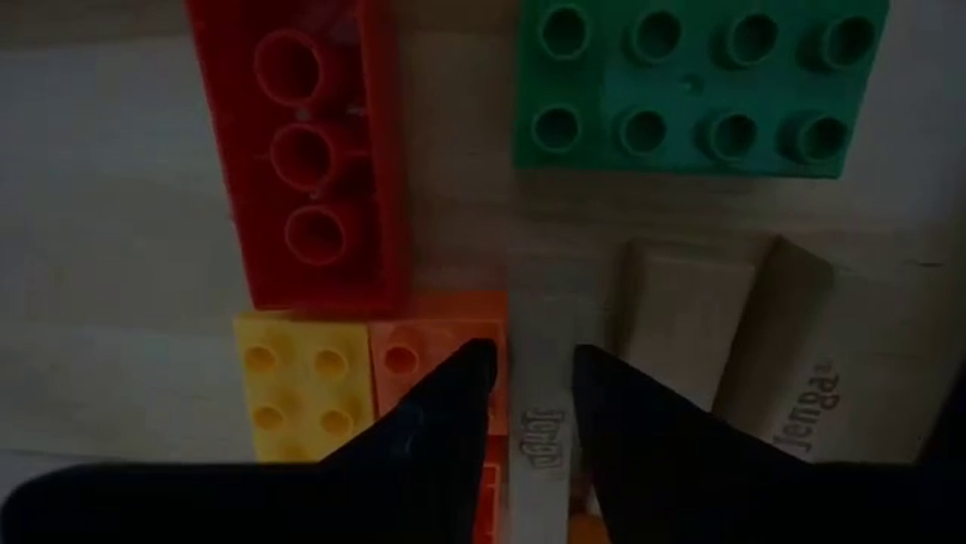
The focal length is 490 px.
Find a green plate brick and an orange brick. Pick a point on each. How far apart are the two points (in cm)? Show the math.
Green plate brick: pixel (672, 85), depth ≈ 8.5 cm
Orange brick: pixel (447, 318), depth ≈ 10.2 cm
Difference in the image plane ≈ 5.8 cm
Depth difference = 10.2 − 8.5 = 1.7 cm
Straight-line distance = √(difference in the image plane² + depth difference²) = √(5.8² + 1.7²) = 6.0 cm
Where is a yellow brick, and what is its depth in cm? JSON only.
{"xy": [307, 364], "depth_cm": 10.0}
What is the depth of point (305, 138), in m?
0.086
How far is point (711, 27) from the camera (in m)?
0.081
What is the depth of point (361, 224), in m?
0.093
